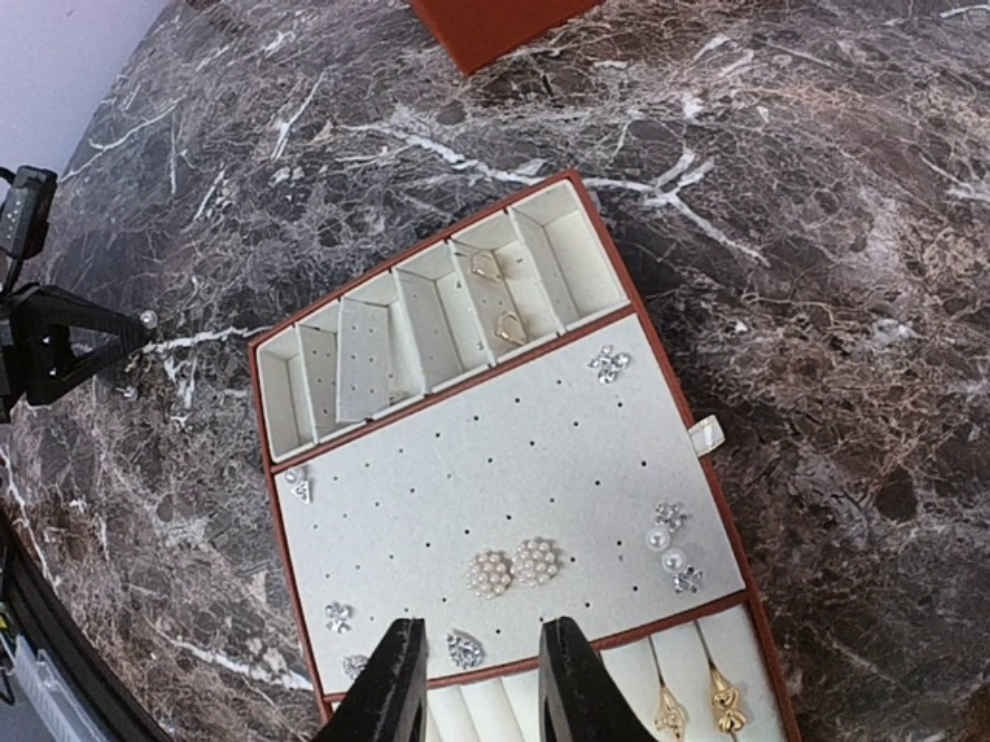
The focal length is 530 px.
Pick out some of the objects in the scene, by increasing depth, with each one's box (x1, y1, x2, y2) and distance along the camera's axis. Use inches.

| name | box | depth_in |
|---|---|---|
| gold ring | [710, 666, 747, 734] | 4.6 |
| gold ring | [654, 680, 687, 742] | 4.8 |
| silver crystal earring | [447, 631, 484, 671] | 5.8 |
| silver crystal earring | [588, 345, 631, 383] | 6.1 |
| jewelry box | [251, 172, 800, 742] | 6.5 |
| silver crystal earring | [325, 601, 353, 634] | 6.6 |
| gold ring | [493, 312, 527, 346] | 7.2 |
| silver crystal earring | [283, 467, 312, 504] | 7.3 |
| gold ring | [470, 252, 503, 283] | 7.5 |

